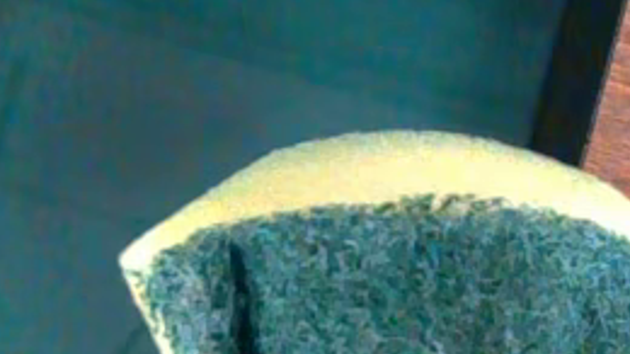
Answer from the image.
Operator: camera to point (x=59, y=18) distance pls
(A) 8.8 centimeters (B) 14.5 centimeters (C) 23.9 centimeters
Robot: C
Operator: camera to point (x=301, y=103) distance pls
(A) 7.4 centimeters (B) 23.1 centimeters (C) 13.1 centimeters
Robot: B
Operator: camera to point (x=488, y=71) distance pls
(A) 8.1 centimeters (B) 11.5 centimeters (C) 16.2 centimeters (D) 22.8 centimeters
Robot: D
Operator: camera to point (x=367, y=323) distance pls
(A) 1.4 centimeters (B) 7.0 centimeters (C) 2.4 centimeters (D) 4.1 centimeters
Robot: B
